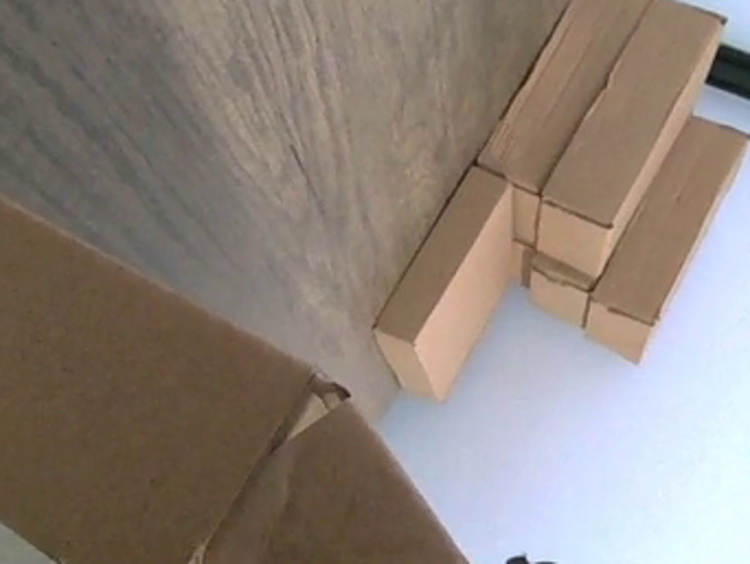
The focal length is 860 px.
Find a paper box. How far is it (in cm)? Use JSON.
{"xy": [648, 264], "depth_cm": 66.2}
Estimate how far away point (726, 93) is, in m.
0.823
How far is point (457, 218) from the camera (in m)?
0.592
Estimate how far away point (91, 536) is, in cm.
9.2
